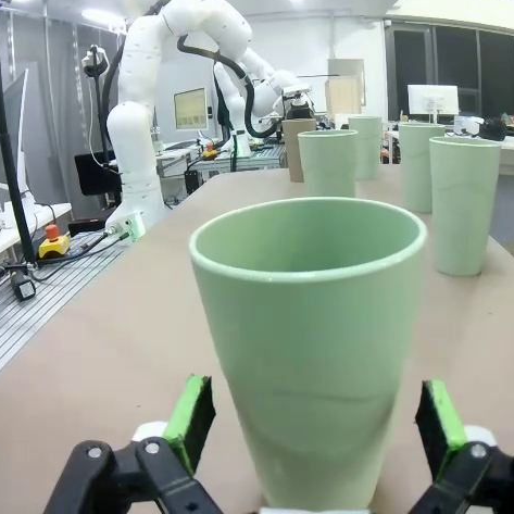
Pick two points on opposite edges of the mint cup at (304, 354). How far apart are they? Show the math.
True size ≈ 7.1 cm
Edges: (217, 354), (408, 354)
Apparent size = 408 - 217 = 191 px
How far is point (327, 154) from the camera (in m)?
0.517
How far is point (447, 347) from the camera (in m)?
0.328
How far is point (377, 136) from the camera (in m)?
0.929
